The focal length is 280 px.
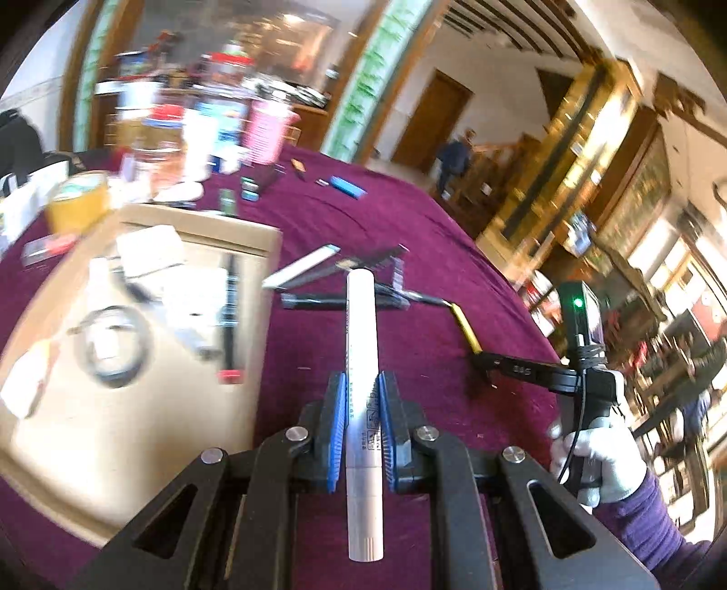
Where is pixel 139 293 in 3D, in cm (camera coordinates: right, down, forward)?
(-19.5, -1.0, 18.8)

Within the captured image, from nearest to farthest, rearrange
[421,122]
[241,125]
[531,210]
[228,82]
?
1. [228,82]
2. [241,125]
3. [531,210]
4. [421,122]

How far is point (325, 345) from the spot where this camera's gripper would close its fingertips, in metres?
0.129

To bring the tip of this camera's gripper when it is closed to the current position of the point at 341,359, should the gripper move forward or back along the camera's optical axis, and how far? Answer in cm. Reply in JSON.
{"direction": "forward", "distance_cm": 12.0}

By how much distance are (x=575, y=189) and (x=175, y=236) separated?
249.3cm

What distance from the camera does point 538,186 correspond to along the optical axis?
1.791m

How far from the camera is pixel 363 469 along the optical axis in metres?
0.100

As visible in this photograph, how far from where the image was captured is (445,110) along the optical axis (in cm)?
399.7

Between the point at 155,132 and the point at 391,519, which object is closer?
the point at 391,519

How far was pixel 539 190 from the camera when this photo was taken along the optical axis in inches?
70.21

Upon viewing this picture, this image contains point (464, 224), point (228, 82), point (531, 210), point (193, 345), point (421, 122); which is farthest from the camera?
point (421, 122)

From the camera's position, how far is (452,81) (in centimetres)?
352.2

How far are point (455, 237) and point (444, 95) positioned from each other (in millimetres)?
4905

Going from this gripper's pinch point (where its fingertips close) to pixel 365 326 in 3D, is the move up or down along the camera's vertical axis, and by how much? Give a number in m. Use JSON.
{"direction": "up", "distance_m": 0.024}

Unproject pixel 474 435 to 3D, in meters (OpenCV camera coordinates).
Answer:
(0.111, 0.129, 0.238)

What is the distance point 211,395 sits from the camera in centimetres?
16.8

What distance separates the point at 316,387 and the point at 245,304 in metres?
0.099

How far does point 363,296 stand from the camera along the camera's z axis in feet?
0.467

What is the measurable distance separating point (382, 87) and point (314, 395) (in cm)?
150.0

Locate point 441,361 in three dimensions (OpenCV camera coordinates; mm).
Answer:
(90, 63, 300)

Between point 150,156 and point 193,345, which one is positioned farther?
point 150,156

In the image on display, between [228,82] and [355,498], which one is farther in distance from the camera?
[228,82]

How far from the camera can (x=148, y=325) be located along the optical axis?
0.590ft

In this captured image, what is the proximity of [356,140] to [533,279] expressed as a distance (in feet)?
6.332

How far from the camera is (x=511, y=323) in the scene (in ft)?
1.428

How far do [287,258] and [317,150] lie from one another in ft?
3.680

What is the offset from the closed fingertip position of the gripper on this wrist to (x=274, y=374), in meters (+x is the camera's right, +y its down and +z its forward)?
(-0.070, 0.021, 0.081)
